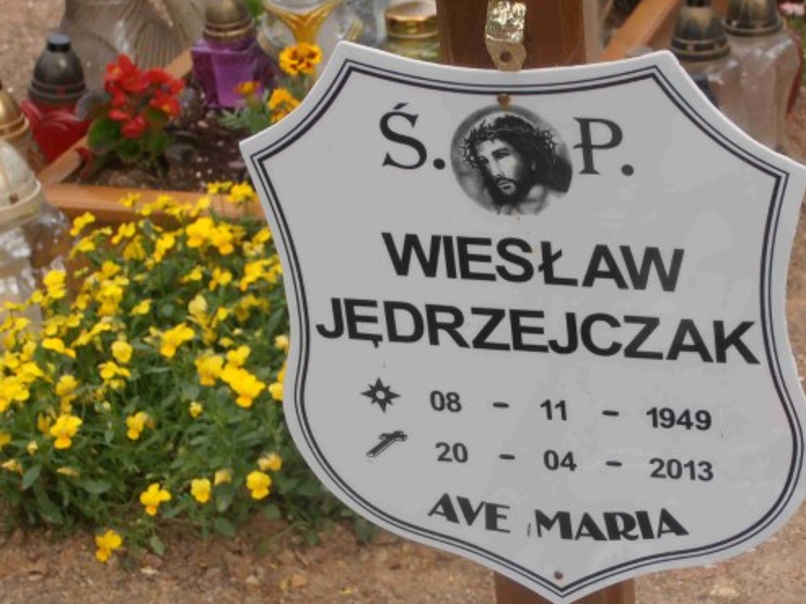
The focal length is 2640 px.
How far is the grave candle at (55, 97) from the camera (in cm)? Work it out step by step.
Opposite edges: (53, 32), (56, 158)
Actual size ≈ 16.2 cm
Size in pixels = sqrt((56 - 53)^2 + (158 - 32)^2) = 126 px
Distance from the camera = focal length * actual size / size in pixels = 2640 * 16.2 / 126 = 339.4 cm
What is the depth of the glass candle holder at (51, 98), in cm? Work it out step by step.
Opposite edges: (51, 33), (57, 157)
Actual size ≈ 16.0 cm
Size in pixels = sqrt((57 - 51)^2 + (157 - 33)^2) = 124 px
Distance from the camera = focal length * actual size / size in pixels = 2640 * 16.0 / 124 = 340.6 cm
